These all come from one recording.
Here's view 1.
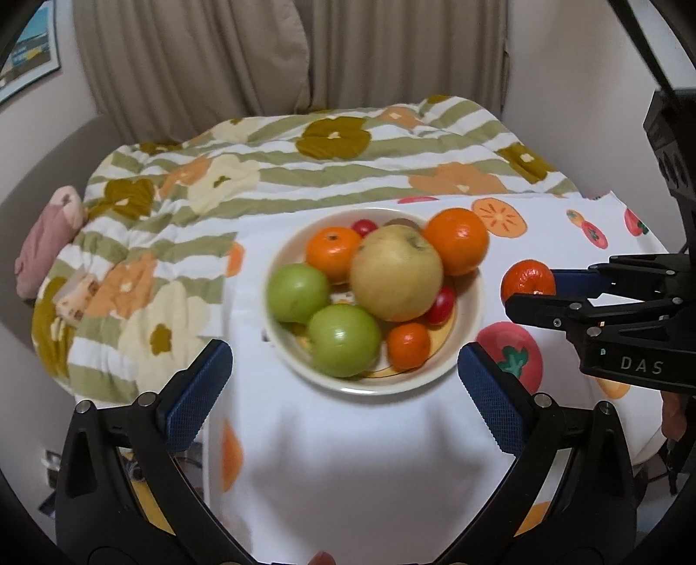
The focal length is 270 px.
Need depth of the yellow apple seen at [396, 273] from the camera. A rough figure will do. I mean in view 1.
Roughly 17 centimetres.
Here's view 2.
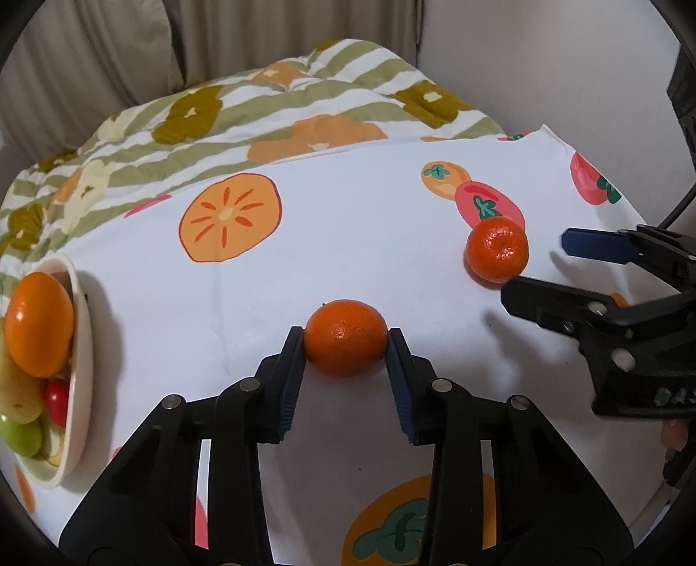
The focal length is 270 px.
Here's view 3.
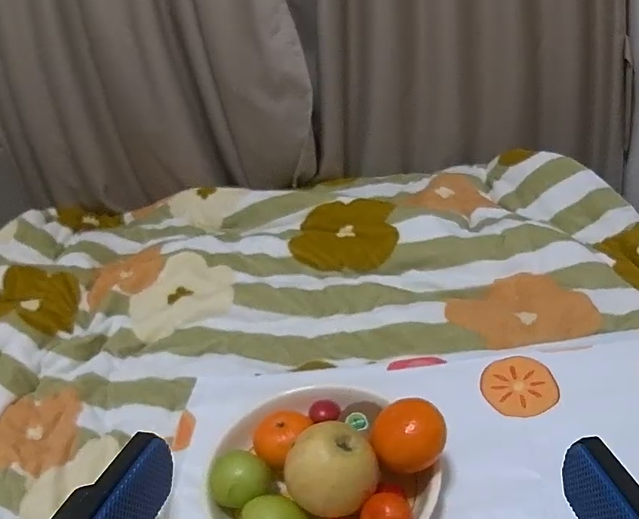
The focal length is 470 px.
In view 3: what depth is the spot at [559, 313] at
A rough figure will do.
Roughly 74 centimetres.
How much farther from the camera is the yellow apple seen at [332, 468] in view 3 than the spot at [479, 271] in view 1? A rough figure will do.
7 centimetres.
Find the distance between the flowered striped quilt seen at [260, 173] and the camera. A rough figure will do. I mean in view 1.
Roughly 72 centimetres.
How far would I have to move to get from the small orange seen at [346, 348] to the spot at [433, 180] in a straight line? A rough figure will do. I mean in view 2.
Roughly 15 centimetres.
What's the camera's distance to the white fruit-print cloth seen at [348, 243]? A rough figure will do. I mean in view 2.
Roughly 16 centimetres.
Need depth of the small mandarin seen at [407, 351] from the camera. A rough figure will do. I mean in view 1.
Roughly 18 centimetres.
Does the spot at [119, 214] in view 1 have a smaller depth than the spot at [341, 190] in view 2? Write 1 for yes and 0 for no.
0
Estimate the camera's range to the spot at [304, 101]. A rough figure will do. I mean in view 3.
Roughly 118 centimetres.
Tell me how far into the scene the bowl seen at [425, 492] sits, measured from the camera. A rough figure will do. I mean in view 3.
Roughly 32 centimetres.
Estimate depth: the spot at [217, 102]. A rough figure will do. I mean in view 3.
Roughly 129 centimetres.
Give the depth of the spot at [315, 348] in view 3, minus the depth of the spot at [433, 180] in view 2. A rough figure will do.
62 centimetres.
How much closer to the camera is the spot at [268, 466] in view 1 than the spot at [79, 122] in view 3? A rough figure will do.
118 centimetres.
